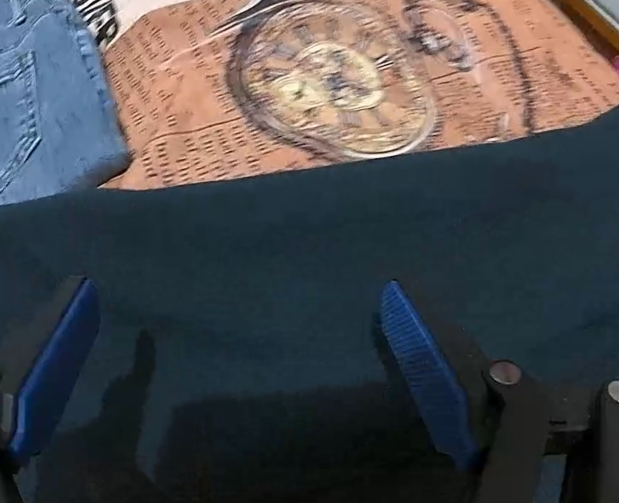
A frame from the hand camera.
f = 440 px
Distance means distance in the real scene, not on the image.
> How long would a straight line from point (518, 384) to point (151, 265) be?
0.131 meters
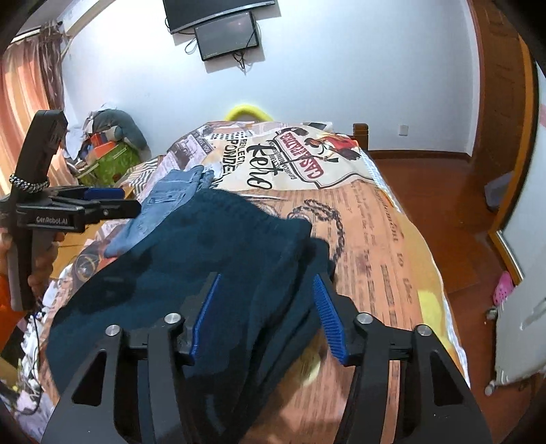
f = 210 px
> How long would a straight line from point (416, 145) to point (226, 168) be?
1.718 meters
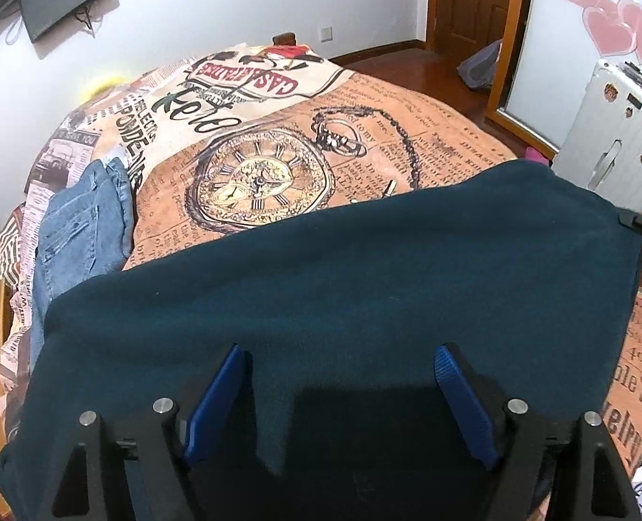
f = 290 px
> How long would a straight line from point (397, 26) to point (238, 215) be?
2.232 meters
